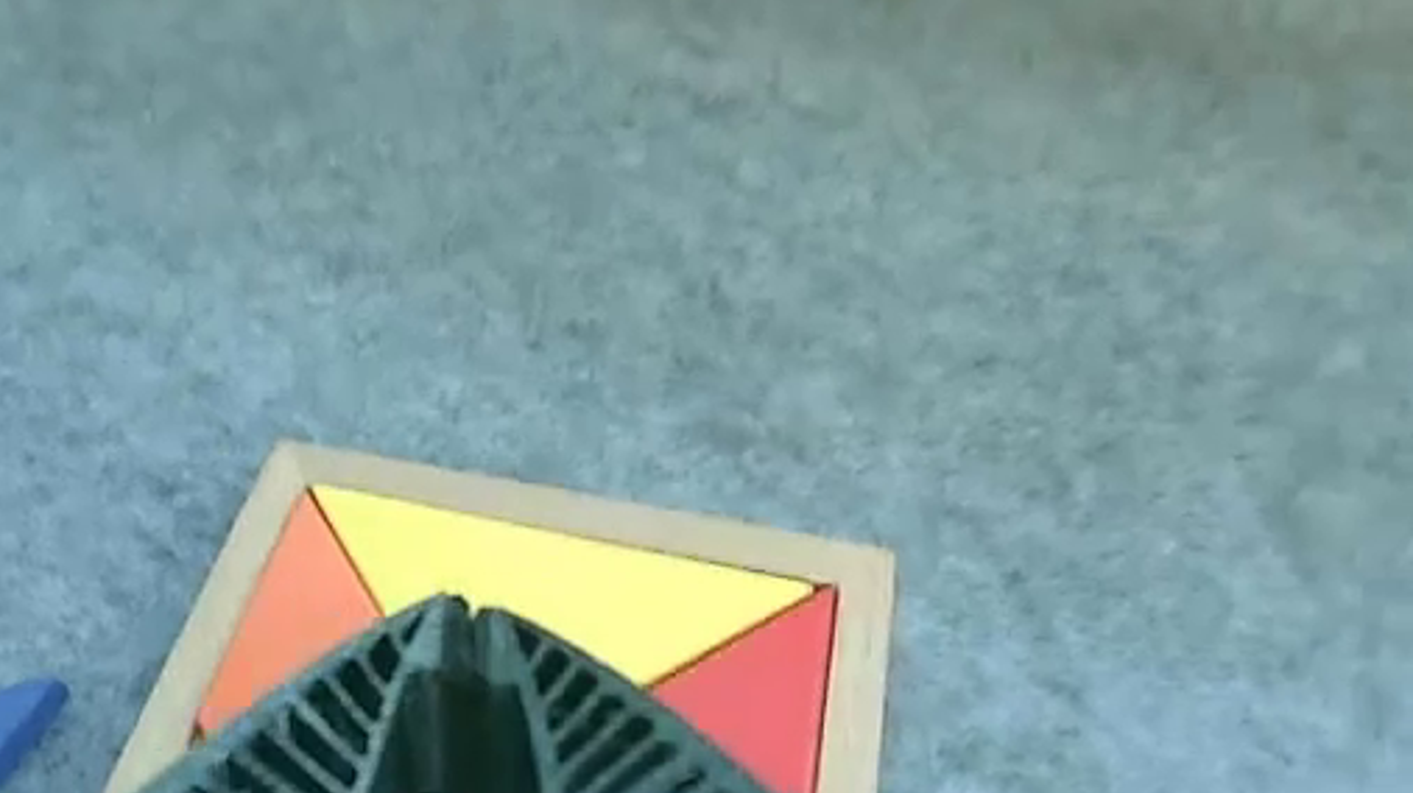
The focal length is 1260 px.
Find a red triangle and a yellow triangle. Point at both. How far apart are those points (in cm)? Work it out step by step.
Red triangle: at (752, 693), depth ≈ 21.3 cm
Yellow triangle: at (646, 610), depth ≈ 22.4 cm
Gap across the image ≈ 2.1 cm
Depth gap = 22.4 - 21.3 = 1.1 cm
Total distance = √(gap across the image² + depth gap²) = √(2.1² + 1.1²) = 2.4 cm
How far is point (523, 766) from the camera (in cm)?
10.7
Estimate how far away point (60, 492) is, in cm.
25.4
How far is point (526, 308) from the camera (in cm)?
28.6
